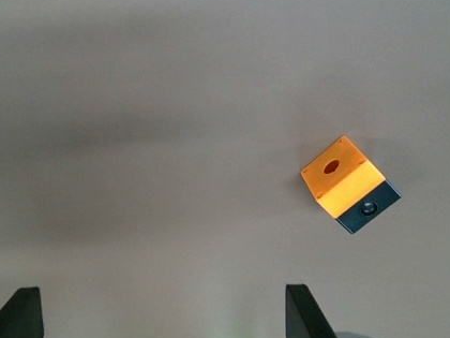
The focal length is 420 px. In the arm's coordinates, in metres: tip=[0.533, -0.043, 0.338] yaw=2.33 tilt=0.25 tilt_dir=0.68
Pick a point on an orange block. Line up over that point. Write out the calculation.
Orange block: at (342, 179)
Going straight down, the gripper lands at: (183, 85)
Offset right in the picture ≈ 0.171 m
Offset up in the picture ≈ -0.088 m
Picture right, in the arm's axes = (cos(yaw), sin(yaw)) = (cos(2.33), sin(2.33)) = (-0.688, 0.725)
Picture up, in the arm's axes = (-sin(yaw), cos(yaw)) = (-0.725, -0.688)
Move = offset right * picture right + offset up * picture up = 0.171 * (-0.688, 0.725) + (-0.088) * (-0.725, -0.688) = (-0.054, 0.185) m
New position = tip + move = (0.533, -0.043) + (-0.054, 0.185) = (0.479, 0.142) m
Distance to move = sqrt((-0.054)^2 + 0.185^2) = 0.193 m
Lined up already (within 0.02 m)? 0.193 >= 0.02, so no
